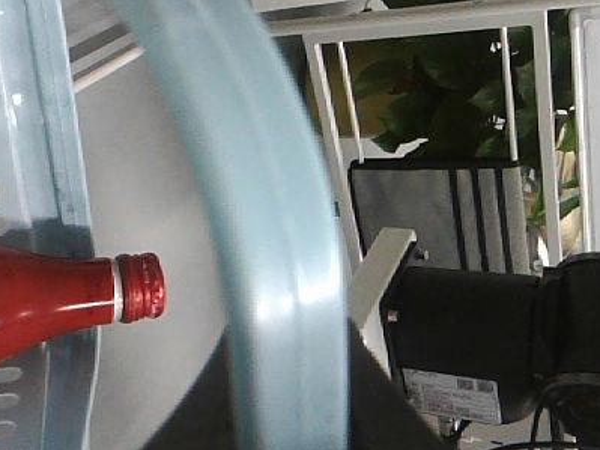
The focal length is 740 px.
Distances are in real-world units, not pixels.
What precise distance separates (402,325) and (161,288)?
218 mm

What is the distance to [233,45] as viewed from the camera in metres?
0.079

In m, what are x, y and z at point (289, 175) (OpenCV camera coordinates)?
(-0.001, -0.005, 0.077)

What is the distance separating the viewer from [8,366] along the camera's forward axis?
11.88 inches

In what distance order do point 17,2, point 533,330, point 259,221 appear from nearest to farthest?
1. point 259,221
2. point 17,2
3. point 533,330

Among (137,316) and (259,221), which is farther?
(137,316)

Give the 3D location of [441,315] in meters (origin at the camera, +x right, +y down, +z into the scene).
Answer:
(0.088, 0.056, 0.469)

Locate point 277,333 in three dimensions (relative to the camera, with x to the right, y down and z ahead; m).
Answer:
(-0.002, 0.011, 0.077)

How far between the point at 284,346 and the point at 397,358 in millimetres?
420

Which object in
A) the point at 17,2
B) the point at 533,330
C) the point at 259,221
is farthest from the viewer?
the point at 533,330

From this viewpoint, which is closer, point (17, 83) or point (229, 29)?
point (229, 29)

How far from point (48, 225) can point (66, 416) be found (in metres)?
0.076

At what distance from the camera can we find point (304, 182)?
0.077 metres

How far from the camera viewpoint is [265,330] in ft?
0.250

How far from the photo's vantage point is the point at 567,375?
18.88 inches

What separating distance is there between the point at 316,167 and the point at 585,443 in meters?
0.468

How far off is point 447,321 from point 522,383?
0.181 feet

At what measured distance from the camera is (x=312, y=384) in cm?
7.9

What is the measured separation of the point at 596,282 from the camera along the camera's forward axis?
446 millimetres

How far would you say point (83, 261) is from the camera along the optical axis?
29.6 centimetres

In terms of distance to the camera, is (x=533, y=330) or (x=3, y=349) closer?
(x=3, y=349)

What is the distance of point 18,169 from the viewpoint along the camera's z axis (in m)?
0.299
